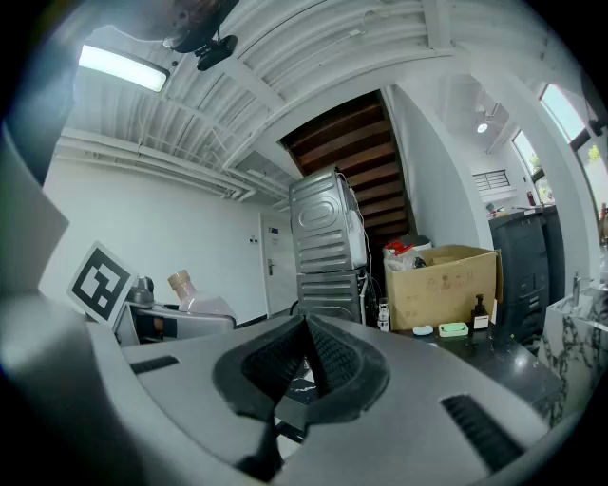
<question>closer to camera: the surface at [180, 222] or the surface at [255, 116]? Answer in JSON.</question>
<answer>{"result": "surface at [255, 116]"}</answer>
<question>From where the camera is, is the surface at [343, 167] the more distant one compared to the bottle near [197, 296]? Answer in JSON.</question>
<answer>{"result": true}</answer>
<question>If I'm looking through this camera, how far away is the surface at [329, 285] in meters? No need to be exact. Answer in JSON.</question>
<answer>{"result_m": 1.0}</answer>
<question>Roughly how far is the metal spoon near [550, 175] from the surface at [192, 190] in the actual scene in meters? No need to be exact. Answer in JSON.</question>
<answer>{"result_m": null}</answer>
